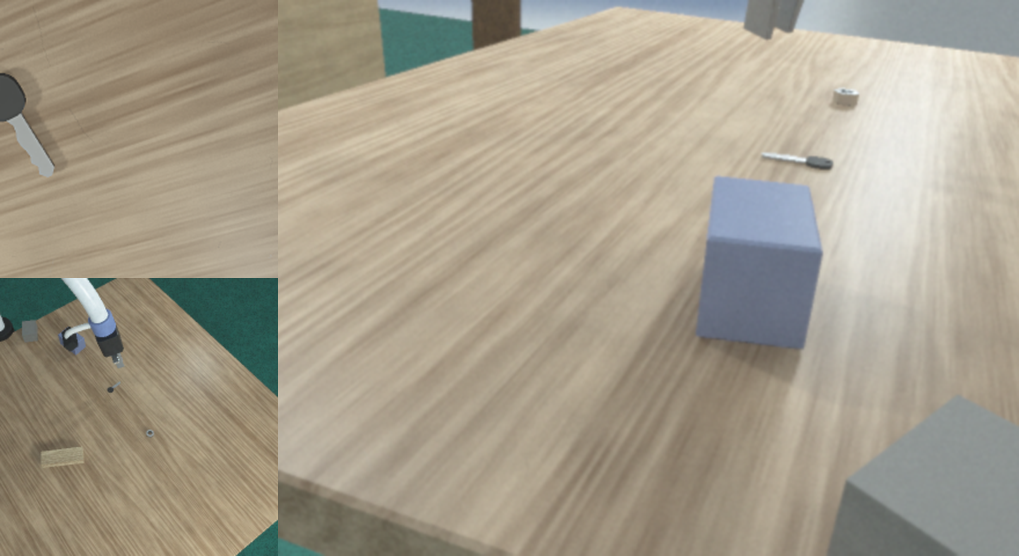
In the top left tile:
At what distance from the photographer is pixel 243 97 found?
7.84 inches

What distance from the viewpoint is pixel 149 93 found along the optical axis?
197 mm

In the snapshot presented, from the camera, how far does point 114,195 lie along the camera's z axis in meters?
0.22

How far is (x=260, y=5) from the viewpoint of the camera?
185mm

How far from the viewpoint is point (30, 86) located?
0.20 m
